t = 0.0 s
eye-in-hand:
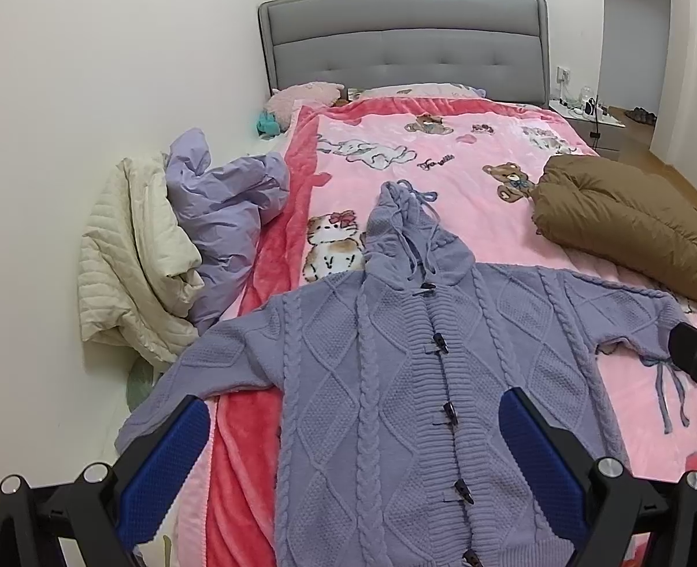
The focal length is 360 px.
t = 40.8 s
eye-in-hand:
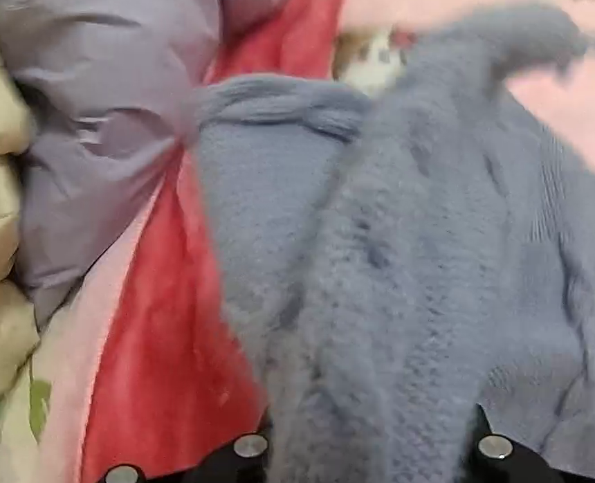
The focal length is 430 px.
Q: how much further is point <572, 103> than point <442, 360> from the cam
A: Close to 10.1 in.
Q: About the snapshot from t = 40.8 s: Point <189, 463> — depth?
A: Somewhere near 8.5 in.
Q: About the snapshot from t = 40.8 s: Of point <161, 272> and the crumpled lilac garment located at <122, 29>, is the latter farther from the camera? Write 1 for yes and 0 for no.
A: 0
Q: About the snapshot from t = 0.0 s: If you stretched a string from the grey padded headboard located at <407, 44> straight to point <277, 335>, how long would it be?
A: It's about 63.1 in.
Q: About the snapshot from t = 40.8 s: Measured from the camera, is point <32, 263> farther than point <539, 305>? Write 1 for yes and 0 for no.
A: 1
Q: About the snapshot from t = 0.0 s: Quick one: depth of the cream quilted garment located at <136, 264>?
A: The depth is 21.1 in.
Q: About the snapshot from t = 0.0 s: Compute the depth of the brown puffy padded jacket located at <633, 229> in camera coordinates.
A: 21.3 in from the camera.
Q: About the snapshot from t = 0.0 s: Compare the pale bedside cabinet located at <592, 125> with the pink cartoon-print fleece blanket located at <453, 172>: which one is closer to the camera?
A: The pink cartoon-print fleece blanket is the nearer one.
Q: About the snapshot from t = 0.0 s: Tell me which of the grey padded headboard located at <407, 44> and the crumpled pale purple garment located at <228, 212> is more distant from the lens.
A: My answer is the grey padded headboard.
